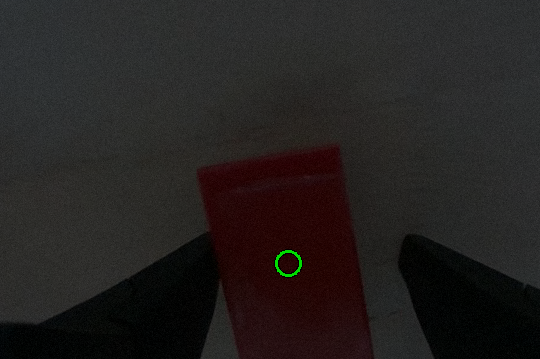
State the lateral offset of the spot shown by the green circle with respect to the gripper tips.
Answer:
Best guess: 0.8 centimetres left.
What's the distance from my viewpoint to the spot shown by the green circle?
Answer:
It's roughly 8.3 centimetres from the lens.
